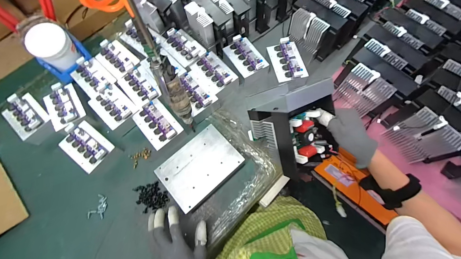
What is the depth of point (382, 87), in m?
0.454
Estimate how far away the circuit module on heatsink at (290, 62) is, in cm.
56.1
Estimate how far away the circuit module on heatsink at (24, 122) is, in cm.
54.8
